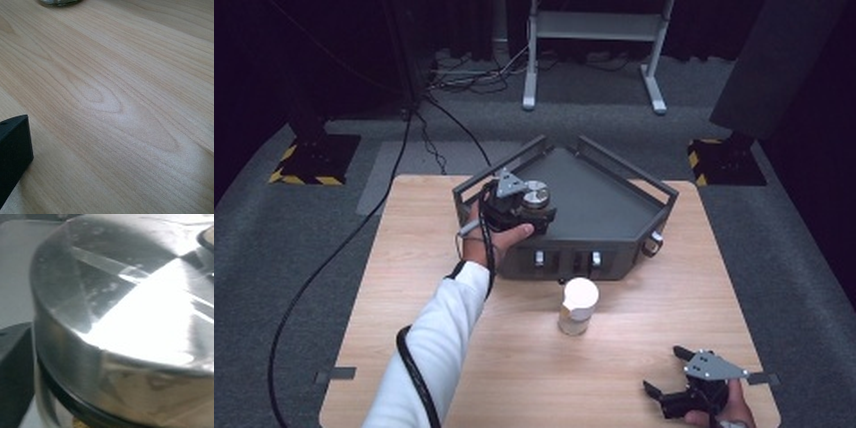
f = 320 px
Question: The surface at (19, 223) vs the surface at (14, 269), which is nearer the lens? Answer in a sentence.
Answer: Between the surface at (19, 223) and the surface at (14, 269), the one closer to the camera is the surface at (14, 269).

Question: Give me the depth of the surface at (2, 316). Answer in a sentence.
Answer: From where the picture was taken, the surface at (2, 316) is about 20.1 cm away.

Question: Between the surface at (9, 238) and the surface at (16, 282), which is nearer the lens? Answer in a sentence.
Answer: Measured from the camera, the closer of the surface at (16, 282) and the surface at (9, 238) is the surface at (16, 282).

Question: Is it the surface at (19, 291) or the surface at (8, 235) that's closer to the camera? Answer in a sentence.
Answer: Comparing the surface at (19, 291) and the surface at (8, 235), the smaller distance from the camera belongs to the surface at (19, 291).

Question: How far apart, point to point, are the surface at (19, 291) and the surface at (2, 316)? Answer in a sentence.
Answer: A straight line from the surface at (19, 291) to the surface at (2, 316) would be 2.7 cm long.

Question: Tell me the distance between the surface at (14, 269) and the surface at (9, 238). Answer in a sentence.
Answer: A string stretched from the surface at (14, 269) to the surface at (9, 238) would measure 4.8 cm.

